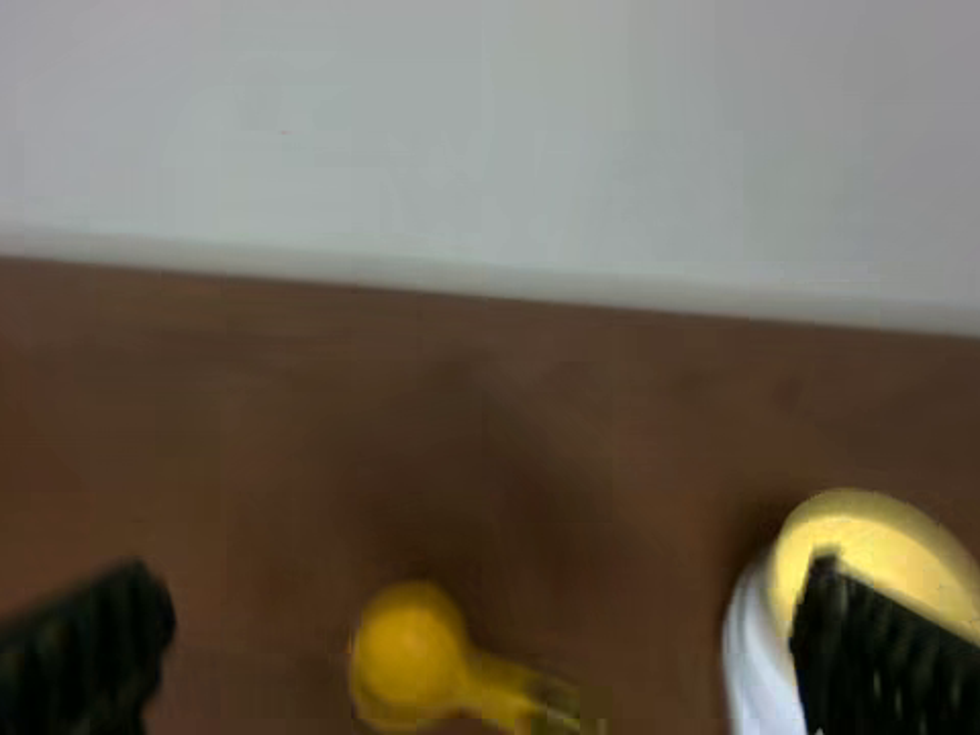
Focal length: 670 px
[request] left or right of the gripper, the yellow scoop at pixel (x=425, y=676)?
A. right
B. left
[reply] B. left
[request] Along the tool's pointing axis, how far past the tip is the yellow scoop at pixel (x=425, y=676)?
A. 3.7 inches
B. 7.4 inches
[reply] B. 7.4 inches
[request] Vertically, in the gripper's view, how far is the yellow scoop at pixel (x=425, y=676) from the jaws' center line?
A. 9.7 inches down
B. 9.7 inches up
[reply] A. 9.7 inches down
